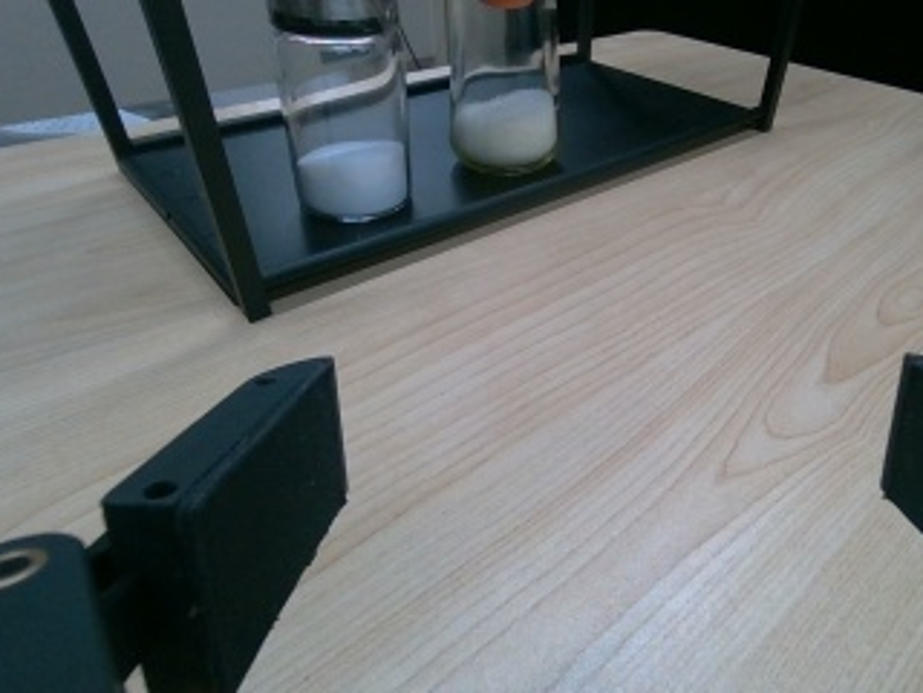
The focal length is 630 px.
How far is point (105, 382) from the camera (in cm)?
23.1
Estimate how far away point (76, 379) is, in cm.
23.1
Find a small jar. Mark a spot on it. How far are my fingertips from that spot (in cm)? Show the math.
Where the fingertips would meet: at (602, 383), depth: about 11.2 cm
Small jar: at (336, 36), depth: about 26.9 cm
Ahead = object depth - fingertip depth = 26.9 - 11.2 = 15.7 cm
Right of the fingertips: about -10.0 cm
Down from the fingertips: about -14.1 cm
Distance = sqrt(ahead^2 + right^2 + down^2) = sqrt(15.7^2 + (-10.0)^2 + (-14.1)^2) = 23.4 cm
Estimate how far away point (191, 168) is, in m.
0.360
